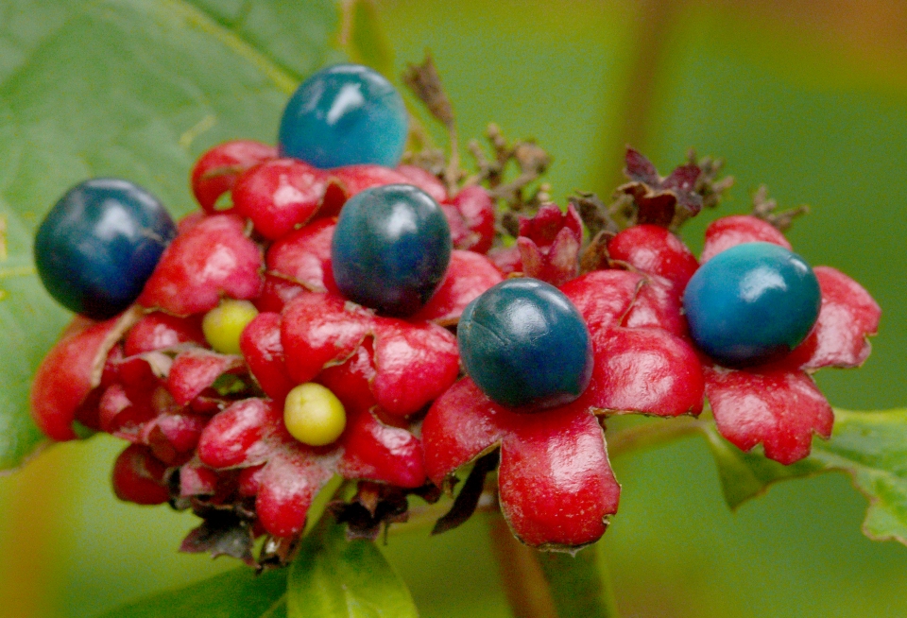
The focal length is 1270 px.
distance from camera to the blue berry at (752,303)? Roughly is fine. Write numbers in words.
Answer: seven centimetres
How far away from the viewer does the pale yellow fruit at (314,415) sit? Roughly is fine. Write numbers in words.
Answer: seven centimetres
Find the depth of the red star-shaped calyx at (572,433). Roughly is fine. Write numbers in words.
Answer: six centimetres
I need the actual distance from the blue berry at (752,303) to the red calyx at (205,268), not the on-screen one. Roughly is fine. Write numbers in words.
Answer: three centimetres
